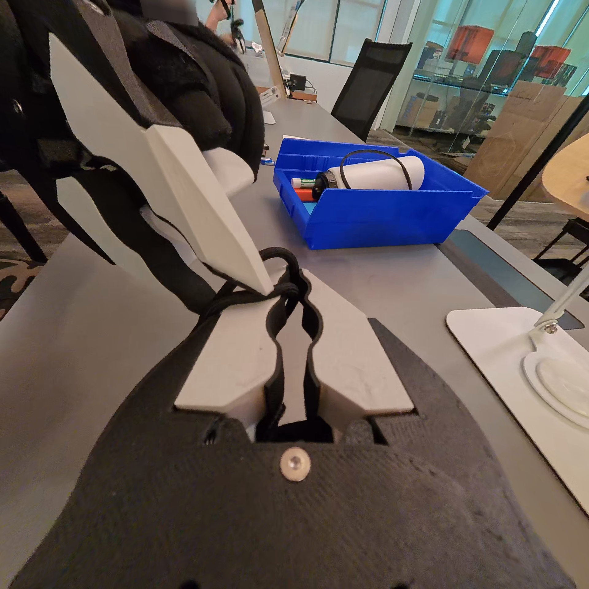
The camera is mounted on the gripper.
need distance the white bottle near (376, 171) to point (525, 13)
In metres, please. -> ~5.889 metres.
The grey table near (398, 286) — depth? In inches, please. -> ~13.9 inches.
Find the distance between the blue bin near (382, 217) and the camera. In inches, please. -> ~14.4 inches.
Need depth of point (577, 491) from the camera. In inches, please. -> ~7.7 inches.
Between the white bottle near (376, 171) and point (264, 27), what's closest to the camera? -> The white bottle near (376, 171).
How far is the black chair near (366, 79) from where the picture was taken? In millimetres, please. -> ~1362 millimetres.
